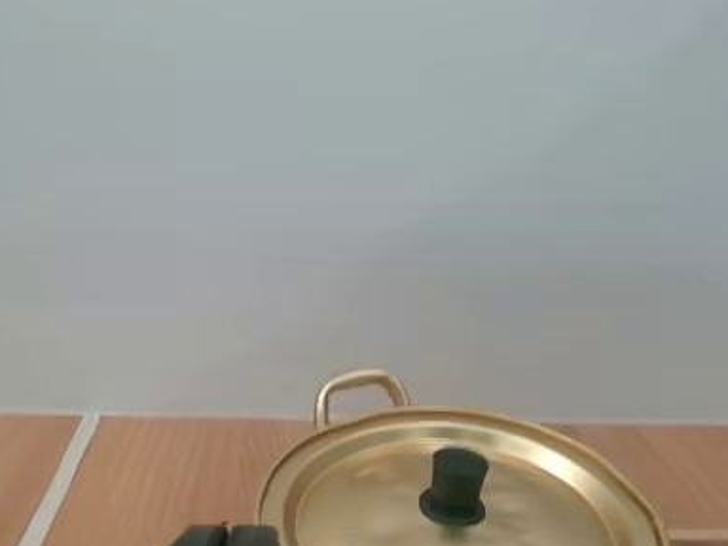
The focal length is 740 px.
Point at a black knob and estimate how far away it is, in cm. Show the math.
Position in the image: (452, 503)
Edges: (450, 526), (457, 448)
Span in pixels = √((457 − 450)² + (526 − 448)²) = 78 px
Physical span ≈ 3.1 cm
Distance = focal length × physical span ÷ span in pixels = 740 × 3.1 ÷ 78 = 29.4 cm
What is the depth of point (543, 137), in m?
0.434
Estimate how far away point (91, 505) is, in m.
0.433
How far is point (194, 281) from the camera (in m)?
0.477
